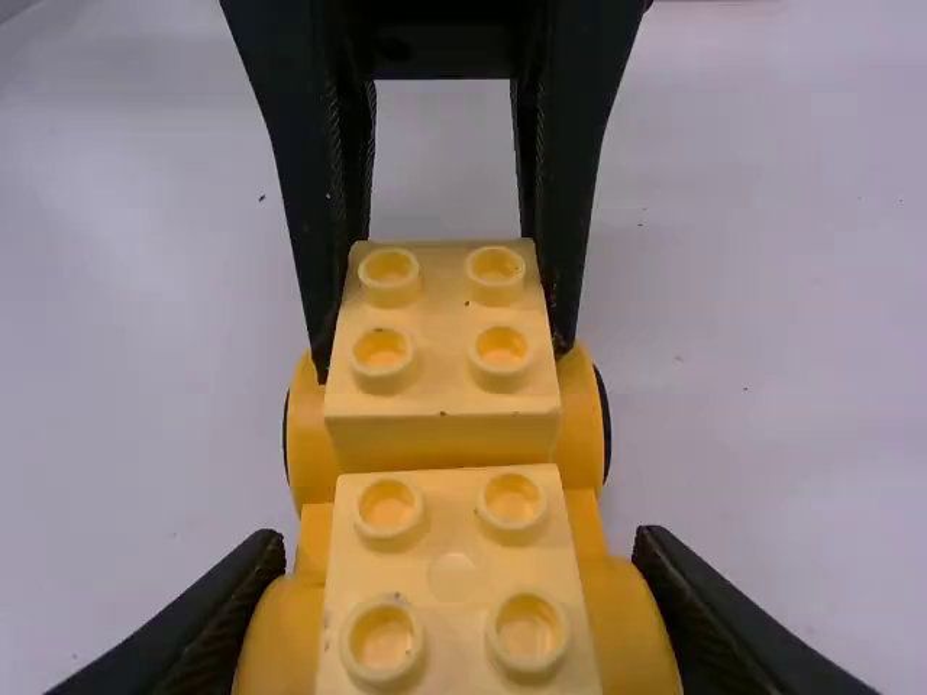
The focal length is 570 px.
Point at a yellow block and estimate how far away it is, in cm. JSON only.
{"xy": [455, 590], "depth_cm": 7.0}
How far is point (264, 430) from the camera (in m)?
0.136
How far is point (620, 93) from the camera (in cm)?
26.3
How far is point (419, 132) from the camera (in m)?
0.239
